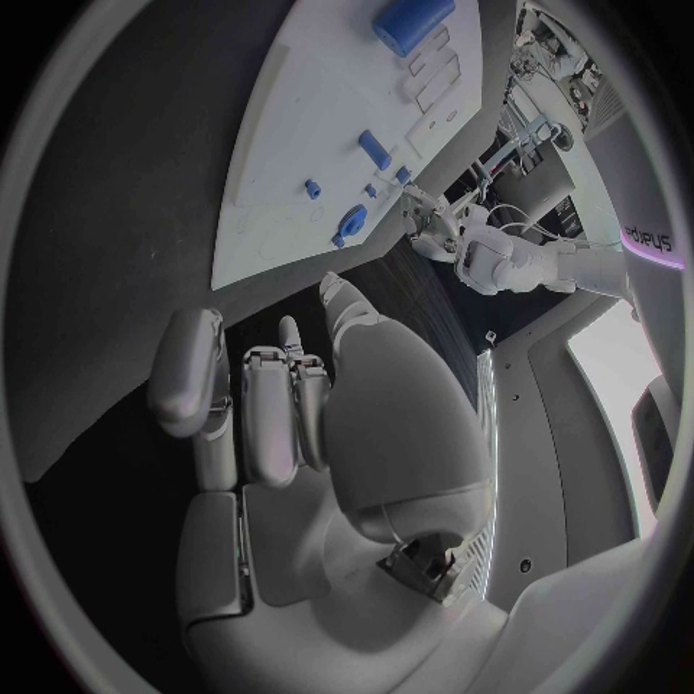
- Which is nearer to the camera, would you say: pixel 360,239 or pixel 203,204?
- Pixel 203,204
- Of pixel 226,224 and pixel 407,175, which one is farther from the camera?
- Pixel 407,175
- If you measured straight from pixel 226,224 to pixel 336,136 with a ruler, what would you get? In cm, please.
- 12.2 cm
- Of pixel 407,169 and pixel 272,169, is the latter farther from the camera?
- No
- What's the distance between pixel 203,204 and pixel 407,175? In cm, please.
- 30.9 cm
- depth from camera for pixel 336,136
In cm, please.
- 13.9 cm
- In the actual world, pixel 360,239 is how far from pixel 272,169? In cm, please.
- 35.3 cm
